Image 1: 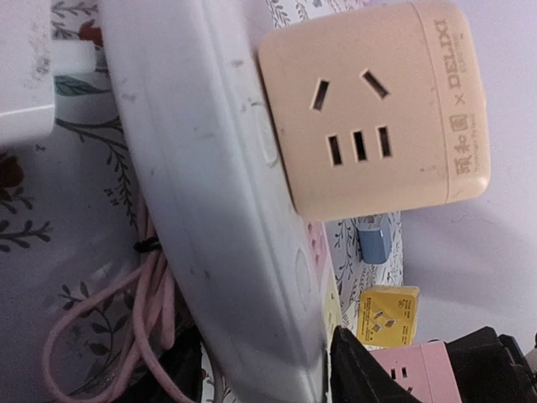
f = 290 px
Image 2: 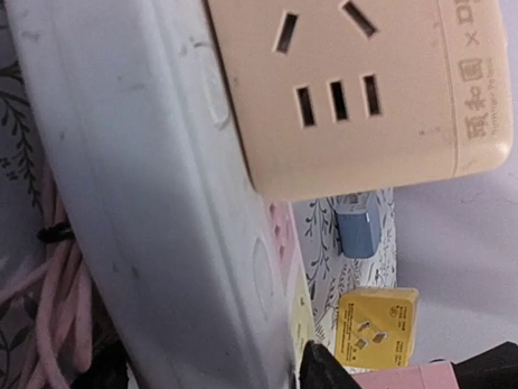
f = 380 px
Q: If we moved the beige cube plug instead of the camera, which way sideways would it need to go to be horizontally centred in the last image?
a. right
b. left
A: b
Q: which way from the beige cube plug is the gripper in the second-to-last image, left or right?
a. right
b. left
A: b
